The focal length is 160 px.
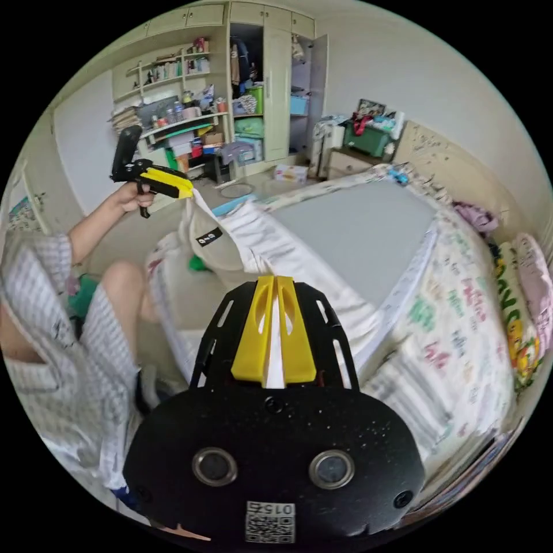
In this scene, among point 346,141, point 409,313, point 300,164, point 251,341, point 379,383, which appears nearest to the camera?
point 251,341

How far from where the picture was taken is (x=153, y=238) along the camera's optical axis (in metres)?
1.462

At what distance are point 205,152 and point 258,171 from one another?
2.905 feet

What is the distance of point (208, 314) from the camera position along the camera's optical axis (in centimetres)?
37.3

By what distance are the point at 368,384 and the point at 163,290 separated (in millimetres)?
596

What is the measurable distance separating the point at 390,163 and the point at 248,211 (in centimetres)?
198.7

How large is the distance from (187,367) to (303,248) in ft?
1.520

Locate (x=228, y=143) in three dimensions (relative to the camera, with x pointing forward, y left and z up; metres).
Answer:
(1.390, 0.539, 1.534)

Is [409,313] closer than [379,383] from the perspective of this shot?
No

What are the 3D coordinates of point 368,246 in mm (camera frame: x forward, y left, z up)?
(518, -326, 123)

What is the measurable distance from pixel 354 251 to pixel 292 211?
0.302 metres

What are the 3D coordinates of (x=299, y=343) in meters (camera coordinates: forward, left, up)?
(0.071, -0.011, -0.029)

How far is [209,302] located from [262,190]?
1900 mm

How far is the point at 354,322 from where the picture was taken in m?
0.359

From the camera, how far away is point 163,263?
0.468m

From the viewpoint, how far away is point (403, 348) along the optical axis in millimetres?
294

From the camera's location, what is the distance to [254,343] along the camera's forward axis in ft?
0.234

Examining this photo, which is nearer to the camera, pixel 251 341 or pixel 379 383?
pixel 251 341

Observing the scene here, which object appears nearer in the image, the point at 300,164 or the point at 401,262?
the point at 401,262

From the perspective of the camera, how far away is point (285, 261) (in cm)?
46.5

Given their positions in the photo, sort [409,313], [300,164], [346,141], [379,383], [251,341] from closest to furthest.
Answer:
[251,341]
[379,383]
[409,313]
[346,141]
[300,164]

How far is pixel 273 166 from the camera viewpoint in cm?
228.8

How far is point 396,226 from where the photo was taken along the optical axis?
0.625m
